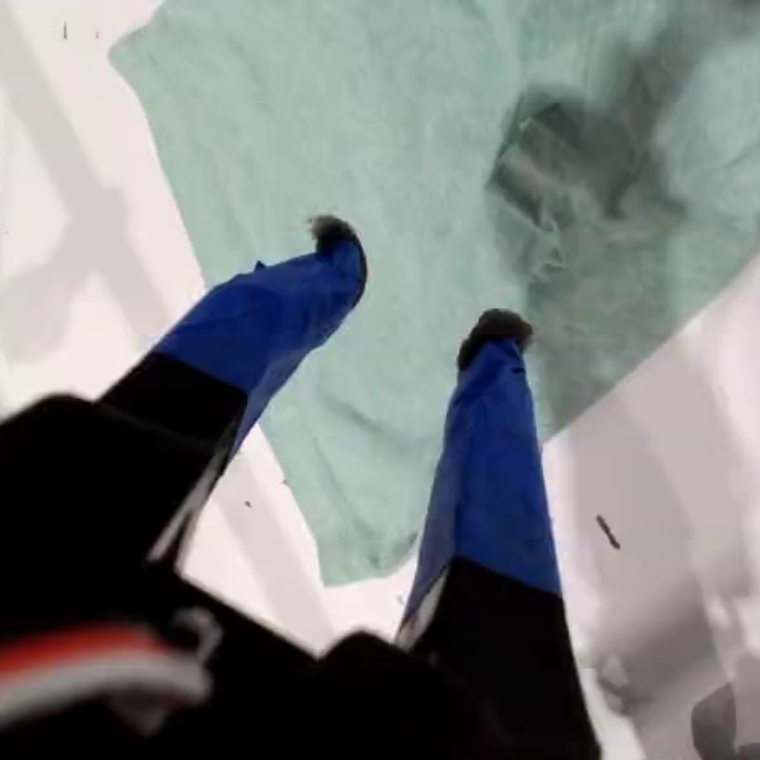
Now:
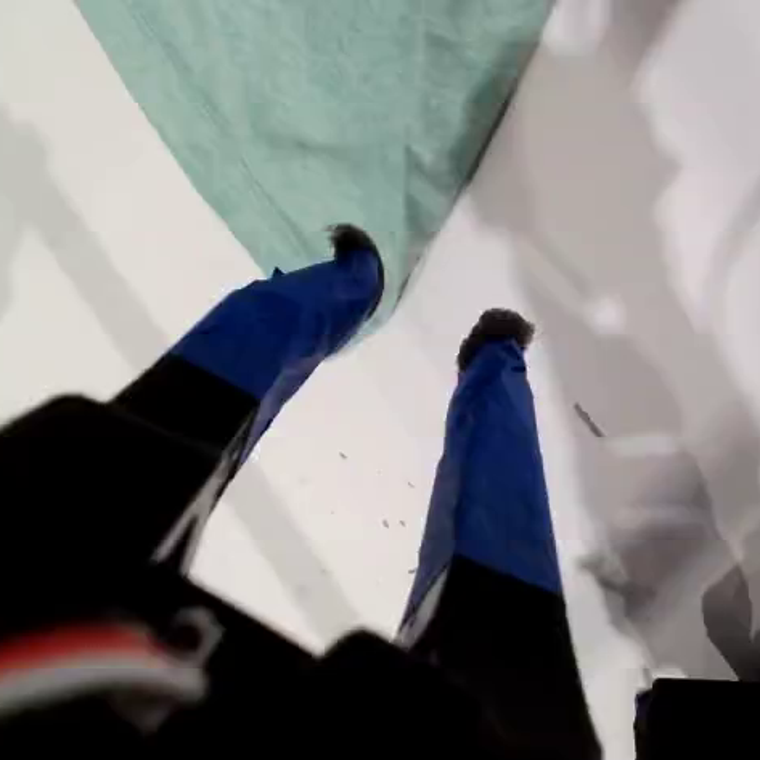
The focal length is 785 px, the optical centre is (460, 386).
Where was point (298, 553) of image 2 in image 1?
[307, 613]
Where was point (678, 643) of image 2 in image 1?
[668, 748]
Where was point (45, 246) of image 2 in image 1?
[109, 296]
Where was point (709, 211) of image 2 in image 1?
[744, 367]
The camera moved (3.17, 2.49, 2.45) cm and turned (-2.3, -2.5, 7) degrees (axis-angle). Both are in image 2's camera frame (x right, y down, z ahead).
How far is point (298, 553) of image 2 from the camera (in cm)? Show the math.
Match in image 1: (307, 613)
Lens distortion: small
With the camera's turn undone = (307, 613) rotated by (2.3, 2.5, -7) degrees = (370, 592)
Parallax in x = 370 - 298 = 72 px
Pixels from centre = 370 - 460 = -90 px
Depth = (focal length · move right - pixels from centre · move ahead) / parallax = (785 · 3.17 - (-90) · 2.45) / 72 = (2488.45 - (-220.5)) / 72 = 2708.95 / 72 = 37.6 cm
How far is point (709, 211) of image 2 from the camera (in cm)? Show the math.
Match in image 1: (744, 367)
Lens distortion: small
With the camera's turn undone = (744, 367) rotated by (2.3, 2.5, -7) degrees = (778, 298)
Parallax in y = 298 - 211 = 87 px
Pixels from centre = 298 - 386 = -88 px
Depth = (focal length · move down - pixels from centre · move ahead) / parallax = (785 · 2.49 - (-88) · 2.45) / 87 = (1954.65 - (-215.6)) / 87 = 2170.25 / 87 = 24.9 cm
